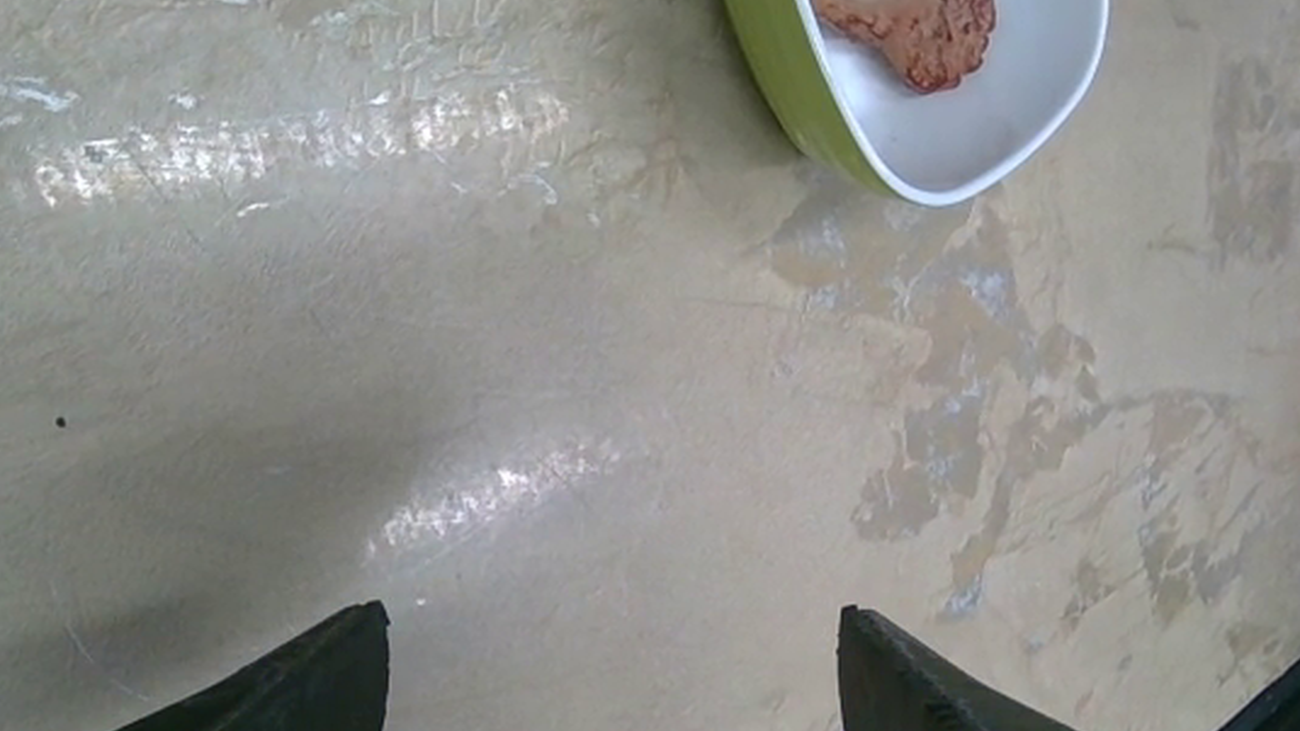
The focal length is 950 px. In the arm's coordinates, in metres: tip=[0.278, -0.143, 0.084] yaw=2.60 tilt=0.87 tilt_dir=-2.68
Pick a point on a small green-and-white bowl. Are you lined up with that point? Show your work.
Small green-and-white bowl: pixel (1036, 61)
Where the gripper would land if lowered straight down: (442, 540)
Error right in the image ≈ 0.148 m
Error up in the image ≈ 0.116 m
Image right, in the arm's axes = (cos(yaw), sin(yaw)) = (cos(2.60), sin(2.60)) = (-0.857, 0.516)
Image up, in the arm's axes = (-sin(yaw), cos(yaw)) = (-0.516, -0.857)
Move = error right × image right + error up × image up = 0.148 × (-0.857, 0.516) + 0.116 × (-0.516, -0.857) = (-0.187, -0.023) m
Goal = tip + move = (0.278, -0.143) + (-0.187, -0.023) = (0.091, -0.166) m
Length of the move = √((-0.187)² + (-0.023)²) = 0.188 m
Lined up (within 0.02 m)? 0.188 ≥ 0.02, so no
